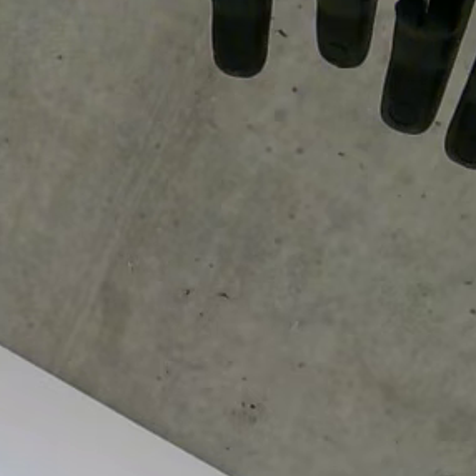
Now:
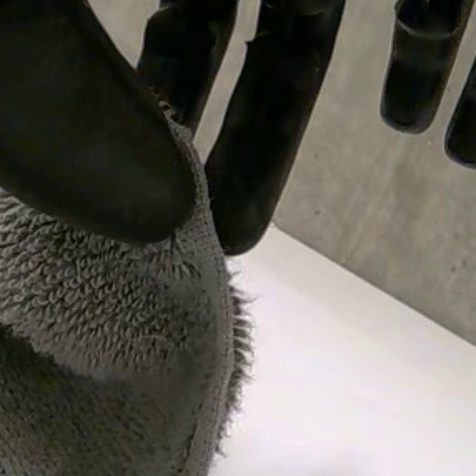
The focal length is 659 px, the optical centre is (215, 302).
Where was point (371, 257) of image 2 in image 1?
[85, 368]
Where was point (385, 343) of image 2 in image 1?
[87, 470]
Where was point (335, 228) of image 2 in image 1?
[48, 340]
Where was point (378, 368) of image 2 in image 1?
out of view
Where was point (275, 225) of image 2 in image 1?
out of view
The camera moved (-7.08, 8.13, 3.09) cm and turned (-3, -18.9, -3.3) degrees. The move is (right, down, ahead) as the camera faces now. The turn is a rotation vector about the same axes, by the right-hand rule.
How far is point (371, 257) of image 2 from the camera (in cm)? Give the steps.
Match in image 1: (85, 368)
Lens distortion: small
Corrected for the turn = (85, 368) rotated by (3, 18.9, 3.3) degrees = (302, 331)
Parallax in y = 331 - 257 = 74 px
Pixels from centre = 331 - 302 = 29 px
Depth = (focal length × move down - pixels from centre × move ahead) / parallax = (659 × 8.13 - 29 × 3.09) / 74 = (5357.67 - 89.61) / 74 = 5268.06 / 74 = 71.2 cm
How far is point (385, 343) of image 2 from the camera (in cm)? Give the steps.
Match in image 1: (87, 470)
Lens distortion: small
Corrected for the turn = (87, 470) rotated by (3, 18.9, 3.3) degrees = (298, 431)
Parallax in y = 431 - 343 = 88 px
Pixels from centre = 431 - 302 = 129 px
Depth = (focal length × move down - pixels from centre × move ahead) / parallax = (659 × 8.13 - 129 × 3.09) / 88 = (5357.67 - 398.61) / 88 = 4959.06 / 88 = 56.4 cm
